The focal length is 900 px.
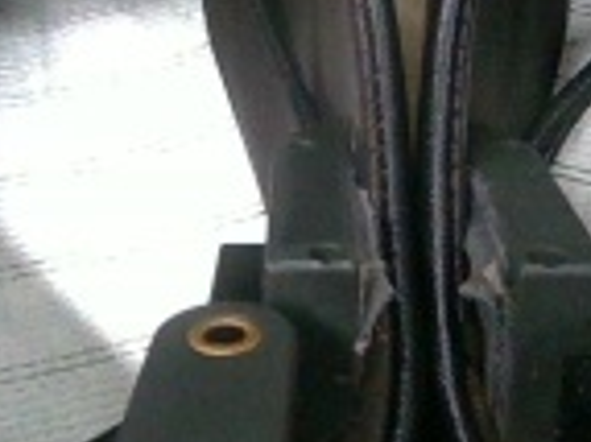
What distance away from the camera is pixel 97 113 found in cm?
18.7

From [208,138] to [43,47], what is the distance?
4.1 cm

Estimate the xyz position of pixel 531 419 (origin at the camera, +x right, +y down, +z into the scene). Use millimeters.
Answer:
(21, 17, 81)

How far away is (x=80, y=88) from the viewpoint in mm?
188

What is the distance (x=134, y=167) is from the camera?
18.5 centimetres

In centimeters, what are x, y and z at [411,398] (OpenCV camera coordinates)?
(1.1, 1.6, 8.3)

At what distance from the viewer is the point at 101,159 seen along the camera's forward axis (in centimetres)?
18.5

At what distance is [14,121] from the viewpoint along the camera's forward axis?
18.6cm

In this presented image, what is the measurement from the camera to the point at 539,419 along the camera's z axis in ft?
0.26

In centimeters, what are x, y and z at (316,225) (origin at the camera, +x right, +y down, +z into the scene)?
(0.2, 0.0, 8.5)

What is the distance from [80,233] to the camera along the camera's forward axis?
0.18 m

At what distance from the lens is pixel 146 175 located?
18.4 cm

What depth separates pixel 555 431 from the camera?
81 mm
